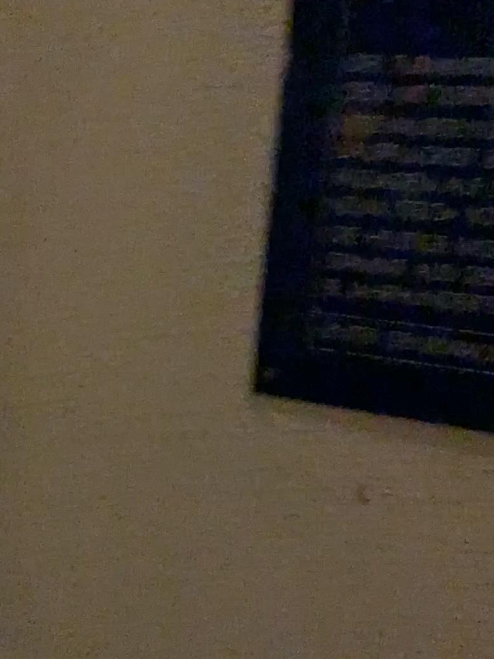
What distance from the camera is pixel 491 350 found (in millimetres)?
522

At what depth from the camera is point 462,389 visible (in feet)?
1.73

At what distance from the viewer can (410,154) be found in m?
0.53

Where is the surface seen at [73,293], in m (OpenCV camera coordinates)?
(-0.10, -0.02, 0.60)

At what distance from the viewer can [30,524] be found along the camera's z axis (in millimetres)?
625

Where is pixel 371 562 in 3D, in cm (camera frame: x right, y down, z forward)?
(7, 12, 55)

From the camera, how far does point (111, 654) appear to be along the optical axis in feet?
2.00

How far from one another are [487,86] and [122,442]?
28 cm

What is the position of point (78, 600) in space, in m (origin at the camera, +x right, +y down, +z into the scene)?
(-0.10, 0.16, 0.62)

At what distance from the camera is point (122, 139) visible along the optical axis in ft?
1.91

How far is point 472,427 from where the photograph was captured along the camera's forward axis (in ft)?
1.74

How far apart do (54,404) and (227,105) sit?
0.20 m

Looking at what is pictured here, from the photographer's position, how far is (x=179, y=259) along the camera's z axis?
22.7 inches

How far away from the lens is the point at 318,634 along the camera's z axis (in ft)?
1.86
